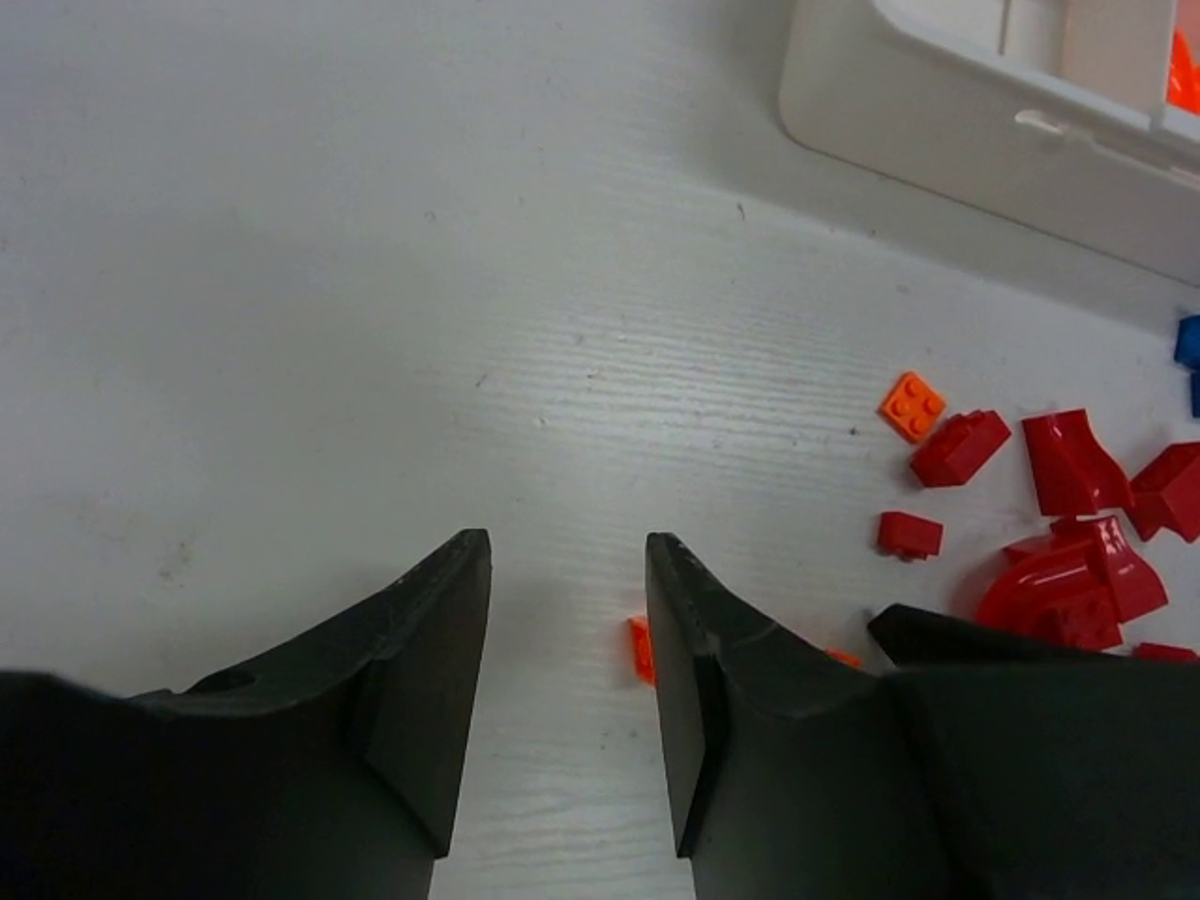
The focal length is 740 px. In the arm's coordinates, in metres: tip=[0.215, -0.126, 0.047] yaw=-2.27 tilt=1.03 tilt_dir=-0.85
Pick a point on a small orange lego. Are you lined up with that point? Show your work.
Small orange lego: at (914, 407)
Going straight down, the gripper lands at: (541, 542)
Gap right in the picture ≈ 0.114 m
Gap up in the picture ≈ 0.041 m
Picture right, in the arm's axes = (cos(yaw), sin(yaw)) = (cos(-2.27), sin(-2.27)) = (-0.644, -0.765)
Picture up, in the arm's axes = (-sin(yaw), cos(yaw)) = (0.765, -0.644)
Move = gap right · picture right + gap up · picture up = 0.114 · (-0.644, -0.765) + 0.041 · (0.765, -0.644) = (-0.042, -0.114) m
Target = tip + move = (0.215, -0.126) + (-0.042, -0.114) = (0.173, -0.240) m
Length of the move = √((-0.042)² + (-0.114)²) = 0.121 m
Lined up (within 0.02 m)? 0.121 ≥ 0.02, so no
